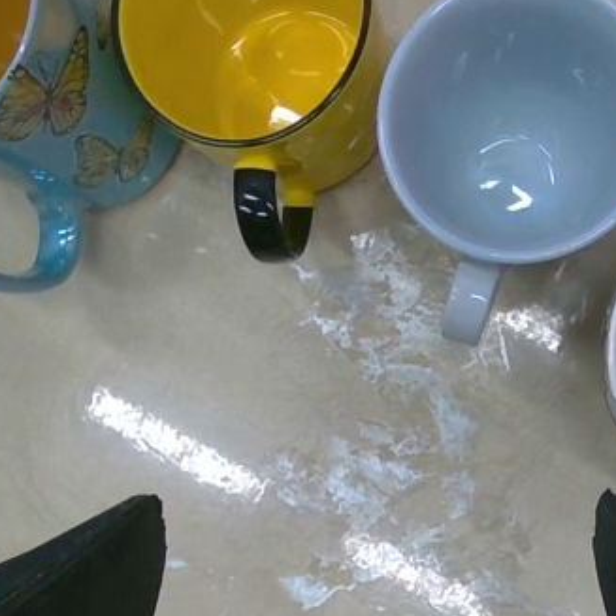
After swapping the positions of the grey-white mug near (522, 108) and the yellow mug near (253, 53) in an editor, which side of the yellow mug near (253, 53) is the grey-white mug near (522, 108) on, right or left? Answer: left
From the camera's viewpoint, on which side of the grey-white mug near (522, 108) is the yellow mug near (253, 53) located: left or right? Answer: left
